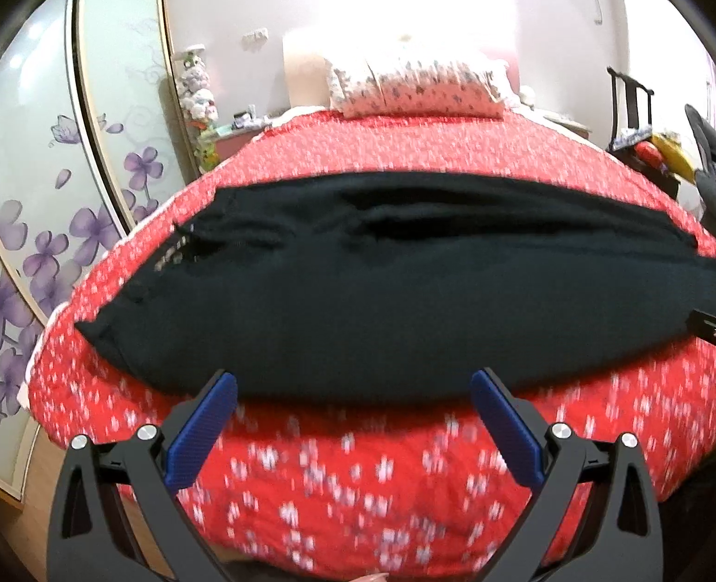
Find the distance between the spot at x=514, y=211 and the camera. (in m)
Maybe 0.308 m.

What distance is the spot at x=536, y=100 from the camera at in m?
Maybe 1.377 m.

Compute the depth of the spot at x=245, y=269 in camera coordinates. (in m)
Maybe 0.274 m.

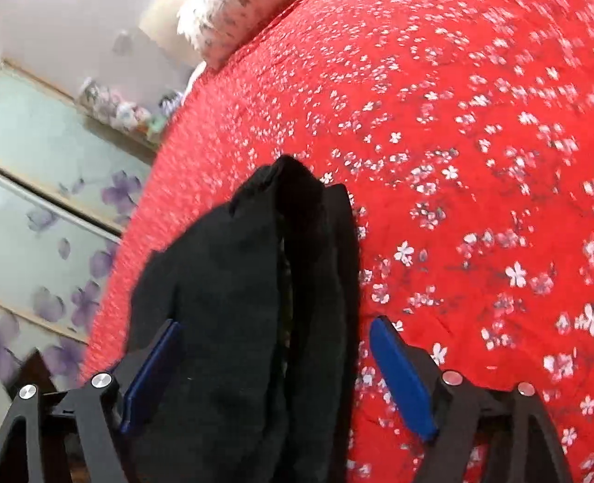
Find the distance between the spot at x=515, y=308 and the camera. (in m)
Maybe 0.084 m.

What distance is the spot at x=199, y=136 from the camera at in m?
Maybe 0.656 m.

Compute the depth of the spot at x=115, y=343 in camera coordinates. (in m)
Maybe 0.472 m.

